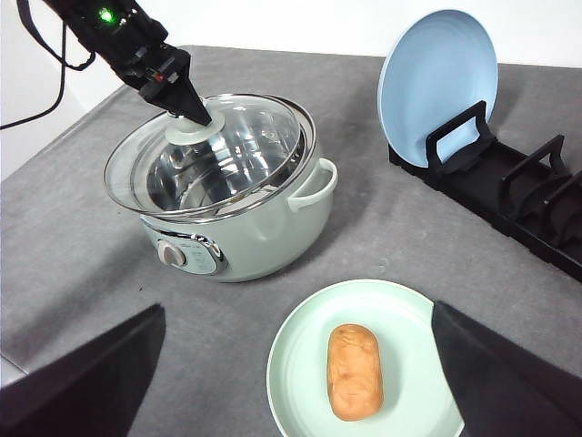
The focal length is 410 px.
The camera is 43 centimeters above the table.
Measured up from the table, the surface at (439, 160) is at 3 centimeters.
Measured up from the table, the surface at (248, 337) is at 0 centimeters.
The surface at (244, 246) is 9 centimeters above the table.
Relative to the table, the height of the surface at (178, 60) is 25 centimeters.
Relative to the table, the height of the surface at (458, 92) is 8 centimeters.
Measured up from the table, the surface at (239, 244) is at 9 centimeters.
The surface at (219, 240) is 11 centimeters above the table.
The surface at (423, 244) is 0 centimeters above the table.
